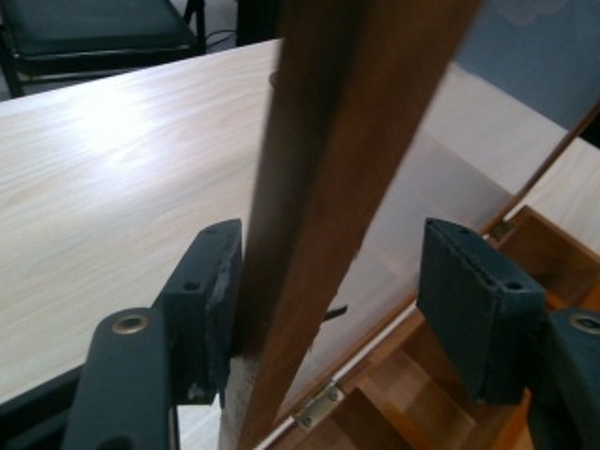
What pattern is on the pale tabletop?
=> Woodgrain
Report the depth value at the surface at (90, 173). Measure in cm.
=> Approx. 30.0 cm
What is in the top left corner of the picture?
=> It is a chair with a dark seat.
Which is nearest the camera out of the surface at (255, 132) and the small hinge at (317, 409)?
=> The small hinge at (317, 409)
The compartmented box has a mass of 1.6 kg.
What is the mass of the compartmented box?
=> The compartmented box has a mass of 1.6 kg.
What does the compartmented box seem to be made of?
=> Brown wood
